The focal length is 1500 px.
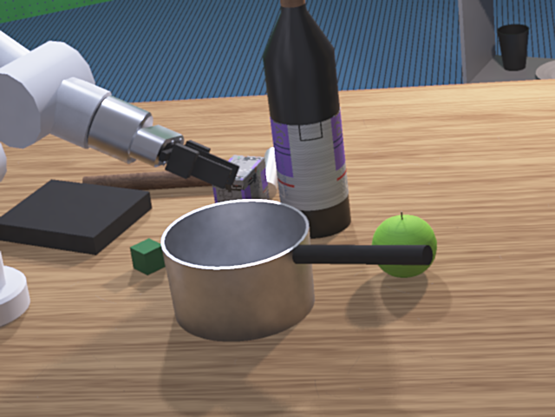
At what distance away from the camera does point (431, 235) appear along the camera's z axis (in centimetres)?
174.6

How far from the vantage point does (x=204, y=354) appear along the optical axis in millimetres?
1666

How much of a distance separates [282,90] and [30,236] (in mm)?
399

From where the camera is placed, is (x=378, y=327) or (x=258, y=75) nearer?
(x=378, y=327)

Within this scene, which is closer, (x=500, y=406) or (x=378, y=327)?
(x=500, y=406)

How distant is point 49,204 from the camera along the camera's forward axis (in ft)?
6.574

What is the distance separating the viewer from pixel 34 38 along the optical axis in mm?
5096

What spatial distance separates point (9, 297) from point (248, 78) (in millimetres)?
2818

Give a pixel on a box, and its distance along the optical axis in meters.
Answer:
[74,216], 1.961 meters

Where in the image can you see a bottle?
(307,121)

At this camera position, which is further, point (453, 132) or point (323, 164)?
point (453, 132)

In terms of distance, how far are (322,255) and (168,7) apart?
12.146 ft

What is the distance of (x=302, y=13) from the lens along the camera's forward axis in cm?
179.0

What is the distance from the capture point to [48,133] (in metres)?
1.520

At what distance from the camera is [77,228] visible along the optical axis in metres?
1.927

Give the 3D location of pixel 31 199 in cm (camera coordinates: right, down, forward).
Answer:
(-33.2, -1.2, 202.5)

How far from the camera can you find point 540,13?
476.2 cm

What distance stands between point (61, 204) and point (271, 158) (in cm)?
29.4

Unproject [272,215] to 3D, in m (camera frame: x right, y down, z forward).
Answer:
(-0.006, 0.008, 1.782)
